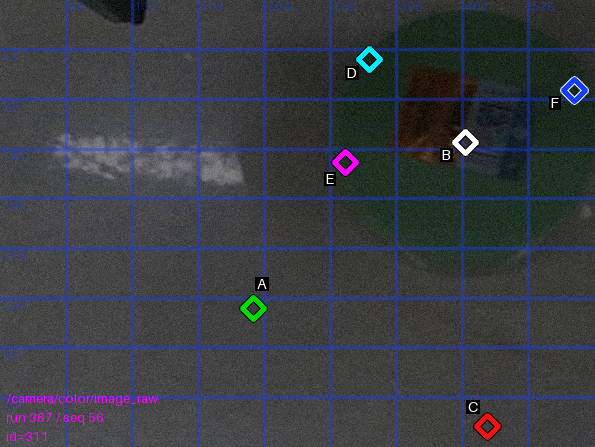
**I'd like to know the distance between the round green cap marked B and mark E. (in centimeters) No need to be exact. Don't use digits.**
Two centimetres

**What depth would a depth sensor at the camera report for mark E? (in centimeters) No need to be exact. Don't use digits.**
Sixteen centimetres

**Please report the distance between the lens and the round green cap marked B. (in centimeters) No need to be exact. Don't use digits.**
Sixteen centimetres

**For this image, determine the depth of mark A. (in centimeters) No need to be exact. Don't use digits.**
Seventeen centimetres

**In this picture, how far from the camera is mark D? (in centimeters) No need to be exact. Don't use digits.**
Sixteen centimetres

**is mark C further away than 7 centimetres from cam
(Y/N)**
Y

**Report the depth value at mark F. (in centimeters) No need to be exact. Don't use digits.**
Fifteen centimetres

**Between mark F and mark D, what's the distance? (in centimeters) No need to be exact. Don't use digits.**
Four centimetres

